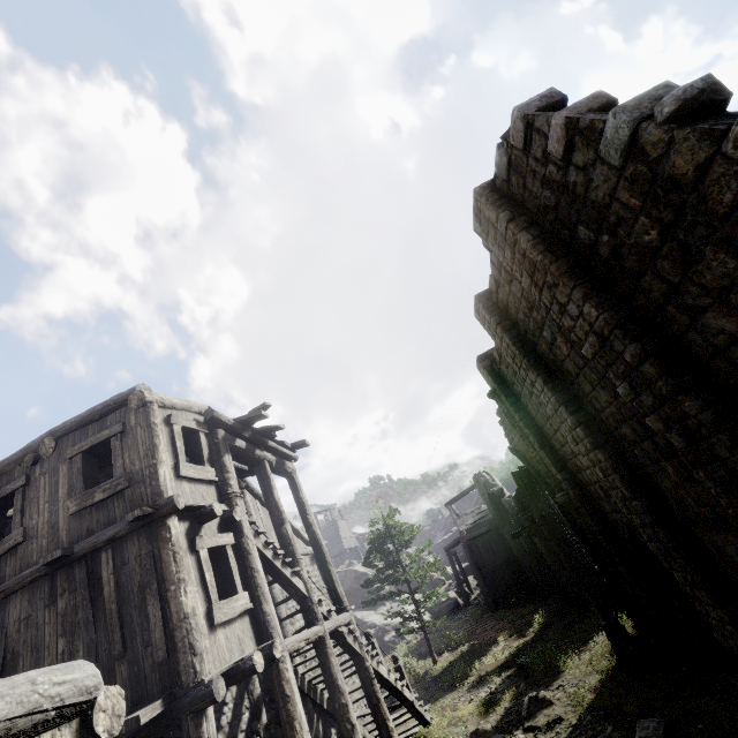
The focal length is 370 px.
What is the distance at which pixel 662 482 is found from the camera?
7.88 m

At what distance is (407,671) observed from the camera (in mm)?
19500

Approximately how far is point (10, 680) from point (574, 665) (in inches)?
655

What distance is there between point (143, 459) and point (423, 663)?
71.8 ft

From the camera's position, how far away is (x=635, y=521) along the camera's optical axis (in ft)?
30.1

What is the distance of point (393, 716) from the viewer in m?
13.0

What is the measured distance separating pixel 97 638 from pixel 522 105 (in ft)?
36.7

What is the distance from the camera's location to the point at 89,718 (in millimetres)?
3584

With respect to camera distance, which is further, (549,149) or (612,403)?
(612,403)

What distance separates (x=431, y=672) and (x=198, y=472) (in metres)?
19.0

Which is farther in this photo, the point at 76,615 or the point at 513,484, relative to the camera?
the point at 513,484

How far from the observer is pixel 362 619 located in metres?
31.6

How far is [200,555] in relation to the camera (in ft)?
22.5

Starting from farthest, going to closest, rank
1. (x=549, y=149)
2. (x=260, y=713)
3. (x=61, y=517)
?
(x=260, y=713) > (x=61, y=517) > (x=549, y=149)

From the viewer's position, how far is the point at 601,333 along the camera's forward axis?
6.46 m

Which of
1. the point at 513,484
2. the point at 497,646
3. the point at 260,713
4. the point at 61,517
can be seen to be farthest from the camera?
the point at 513,484

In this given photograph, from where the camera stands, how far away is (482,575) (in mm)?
26969

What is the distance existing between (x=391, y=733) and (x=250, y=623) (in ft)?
19.8

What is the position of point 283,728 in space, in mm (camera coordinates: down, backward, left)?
(6373, -6547, 1524)

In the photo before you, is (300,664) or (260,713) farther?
(300,664)

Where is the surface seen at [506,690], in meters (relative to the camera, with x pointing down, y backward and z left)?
(12.10, -13.90, -5.19)

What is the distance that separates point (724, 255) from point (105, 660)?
10186mm

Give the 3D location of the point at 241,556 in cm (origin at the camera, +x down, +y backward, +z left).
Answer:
(408, -804, 278)
